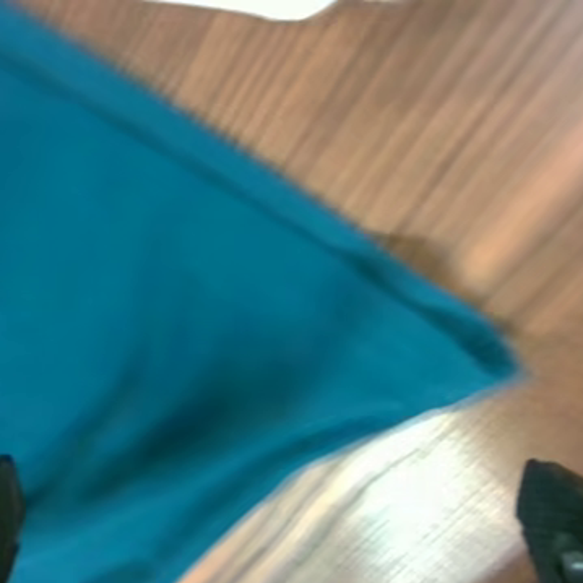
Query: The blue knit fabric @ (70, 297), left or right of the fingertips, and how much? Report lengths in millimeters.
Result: Left by 84 mm.
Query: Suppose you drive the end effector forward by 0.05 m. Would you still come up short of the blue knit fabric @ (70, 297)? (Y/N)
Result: Y.
